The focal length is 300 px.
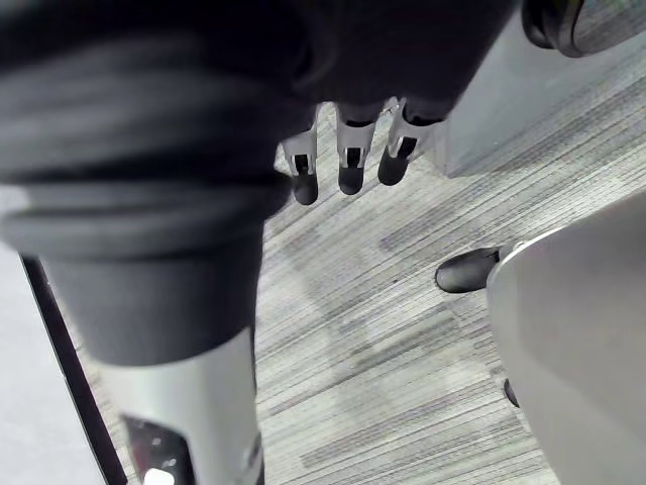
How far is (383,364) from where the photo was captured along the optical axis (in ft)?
2.221

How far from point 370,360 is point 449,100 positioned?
2.235 feet

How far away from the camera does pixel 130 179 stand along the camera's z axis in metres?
0.042

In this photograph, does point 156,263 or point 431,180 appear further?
point 431,180

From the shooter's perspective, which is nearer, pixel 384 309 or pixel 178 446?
pixel 178 446

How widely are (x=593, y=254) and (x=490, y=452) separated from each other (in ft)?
1.988

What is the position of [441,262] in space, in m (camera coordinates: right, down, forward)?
(0.261, 0.018, 0.628)

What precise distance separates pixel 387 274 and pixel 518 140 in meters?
0.354

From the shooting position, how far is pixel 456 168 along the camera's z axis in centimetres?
61.7

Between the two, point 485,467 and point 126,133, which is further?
point 485,467

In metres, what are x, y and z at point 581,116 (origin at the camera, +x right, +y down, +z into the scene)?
(0.479, -0.243, 0.543)

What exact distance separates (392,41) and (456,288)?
0.633 meters

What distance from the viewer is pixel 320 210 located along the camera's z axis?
0.728 metres

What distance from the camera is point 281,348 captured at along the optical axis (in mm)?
777

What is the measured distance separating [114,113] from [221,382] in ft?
0.148

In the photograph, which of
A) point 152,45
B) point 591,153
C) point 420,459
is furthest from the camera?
point 420,459

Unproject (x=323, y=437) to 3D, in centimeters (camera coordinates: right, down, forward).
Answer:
(2.3, 44.0, 73.4)

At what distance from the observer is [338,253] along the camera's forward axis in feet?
2.335

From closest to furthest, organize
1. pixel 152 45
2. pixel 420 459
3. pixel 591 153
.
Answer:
pixel 152 45
pixel 591 153
pixel 420 459

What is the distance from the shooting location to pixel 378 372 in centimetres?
68.1

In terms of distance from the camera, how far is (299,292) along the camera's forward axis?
0.755 metres

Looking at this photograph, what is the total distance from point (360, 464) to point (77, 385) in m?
0.835

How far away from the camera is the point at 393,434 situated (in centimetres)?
67.0
